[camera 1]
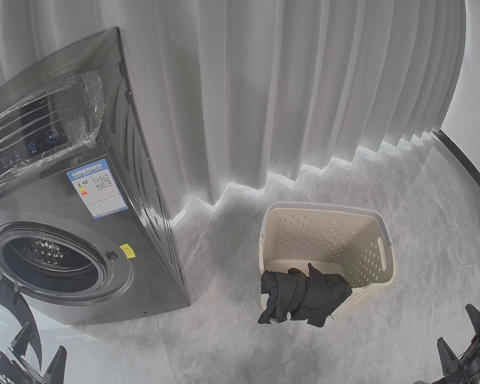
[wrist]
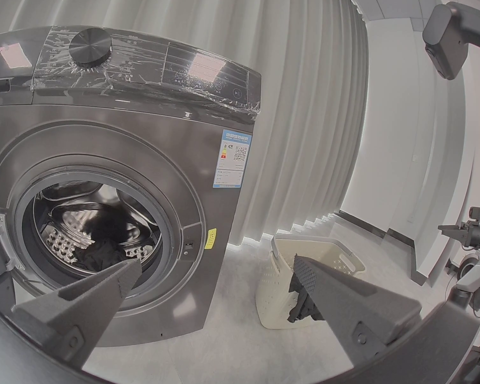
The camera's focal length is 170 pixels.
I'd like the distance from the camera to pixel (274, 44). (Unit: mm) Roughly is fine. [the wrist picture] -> 713
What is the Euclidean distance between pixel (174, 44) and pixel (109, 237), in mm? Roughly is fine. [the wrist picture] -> 657
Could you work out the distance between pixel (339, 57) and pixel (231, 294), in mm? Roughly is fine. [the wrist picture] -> 1926
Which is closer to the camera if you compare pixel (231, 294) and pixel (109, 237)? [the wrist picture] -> pixel (109, 237)
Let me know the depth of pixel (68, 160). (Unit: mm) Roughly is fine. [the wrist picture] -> 158
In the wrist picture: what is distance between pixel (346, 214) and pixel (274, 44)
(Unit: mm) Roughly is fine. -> 2246
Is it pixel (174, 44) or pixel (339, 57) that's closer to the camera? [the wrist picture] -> pixel (174, 44)
